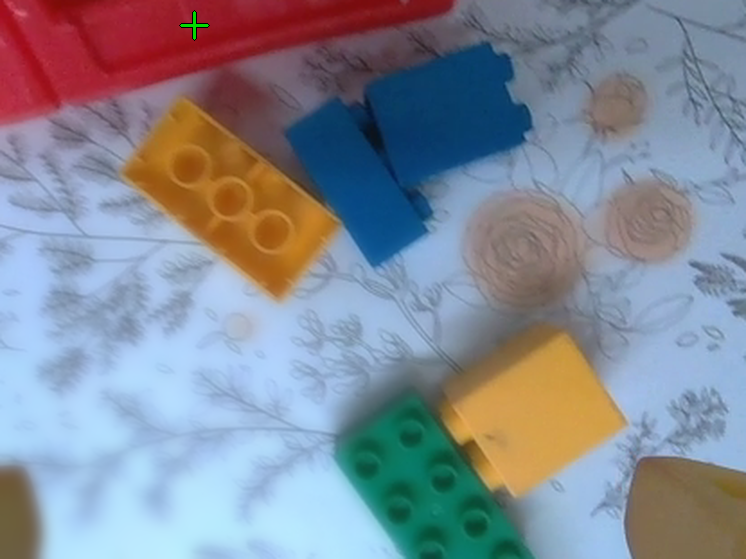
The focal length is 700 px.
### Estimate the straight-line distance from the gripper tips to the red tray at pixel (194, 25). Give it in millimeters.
145

